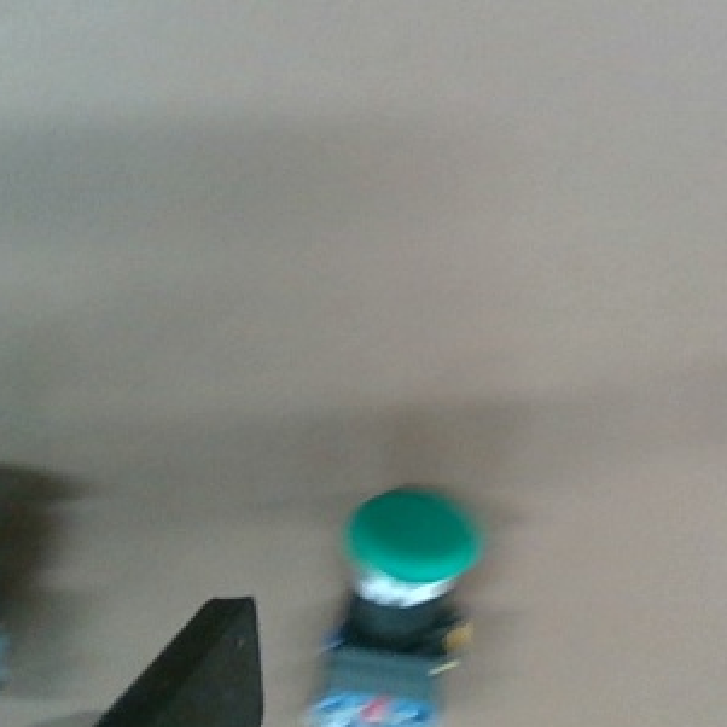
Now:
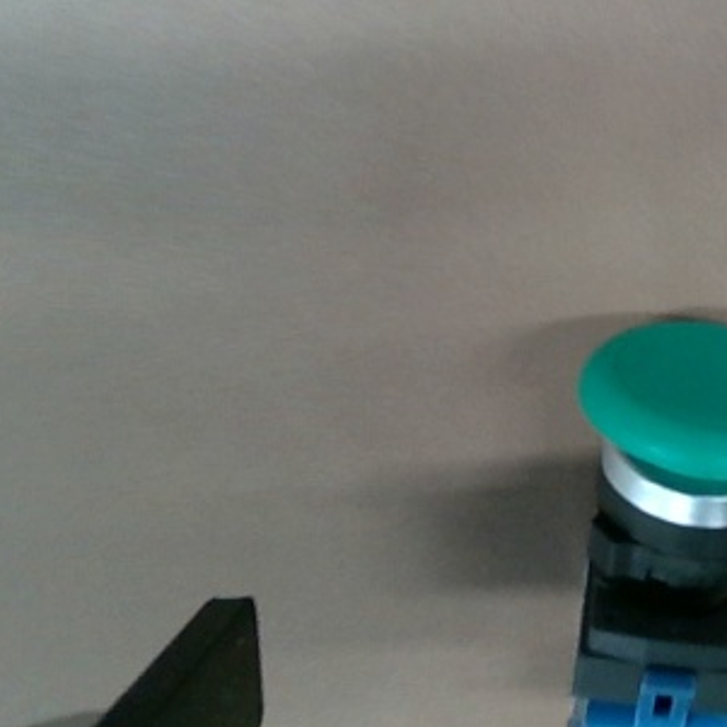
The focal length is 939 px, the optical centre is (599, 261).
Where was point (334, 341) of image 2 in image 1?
out of view
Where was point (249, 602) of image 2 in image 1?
on the gripper
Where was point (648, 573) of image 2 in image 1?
out of view
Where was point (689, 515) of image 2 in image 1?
out of view
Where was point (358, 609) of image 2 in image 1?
out of view
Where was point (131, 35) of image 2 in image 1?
out of view
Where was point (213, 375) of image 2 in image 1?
out of view
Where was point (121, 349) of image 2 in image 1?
out of view
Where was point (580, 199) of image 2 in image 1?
out of view
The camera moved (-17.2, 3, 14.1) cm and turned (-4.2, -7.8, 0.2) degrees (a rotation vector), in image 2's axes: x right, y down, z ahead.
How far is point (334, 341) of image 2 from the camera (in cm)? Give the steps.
Same point in image 1: out of view, so can't triangulate
Estimated depth ≈ 16.8 cm
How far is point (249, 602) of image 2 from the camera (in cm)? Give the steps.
Same point in image 1: it moves with the camera, so can't triangulate
Estimated depth ≈ 14.7 cm
